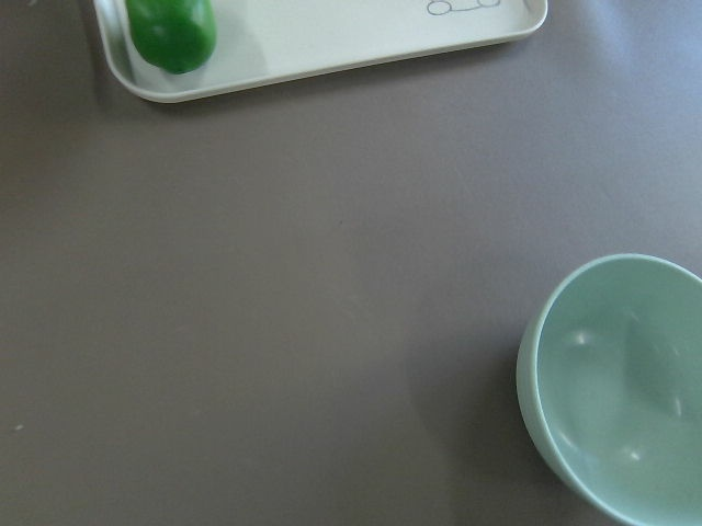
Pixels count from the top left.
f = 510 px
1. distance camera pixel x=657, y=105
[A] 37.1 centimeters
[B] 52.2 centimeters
[A] 37.1 centimeters
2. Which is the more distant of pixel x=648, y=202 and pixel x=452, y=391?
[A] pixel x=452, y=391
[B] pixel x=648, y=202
[B] pixel x=648, y=202
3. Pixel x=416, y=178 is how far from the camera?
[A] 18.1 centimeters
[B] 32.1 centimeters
[B] 32.1 centimeters
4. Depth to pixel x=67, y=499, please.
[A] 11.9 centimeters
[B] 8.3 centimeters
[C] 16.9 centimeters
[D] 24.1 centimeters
[D] 24.1 centimeters
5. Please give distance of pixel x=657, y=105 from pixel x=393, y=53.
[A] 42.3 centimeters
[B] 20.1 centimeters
[B] 20.1 centimeters
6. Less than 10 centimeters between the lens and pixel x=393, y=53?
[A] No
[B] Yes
[A] No
